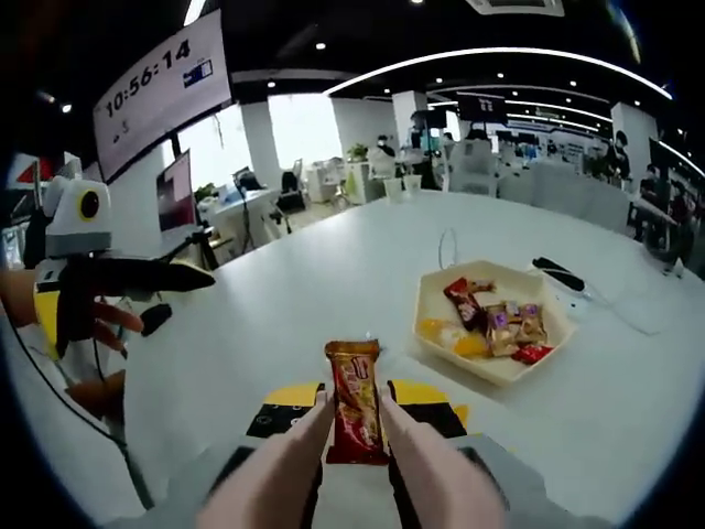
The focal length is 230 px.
How much more depth does the surface at (188, 201) have than the surface at (473, 403)? 14 in.
Is the surface at (364, 176) nearer to the camera than the surface at (246, 263), or the other way round? The surface at (246, 263).
From the camera's point of view, is the surface at (360, 252) or the surface at (461, 100) farther away? The surface at (461, 100).
what depth is the surface at (187, 245) at 20 in.
how far away is the surface at (364, 176) from the surface at (246, 263) 135 in.
Estimate the distance that separates the surface at (188, 201) and the surface at (187, 245). 5 in.
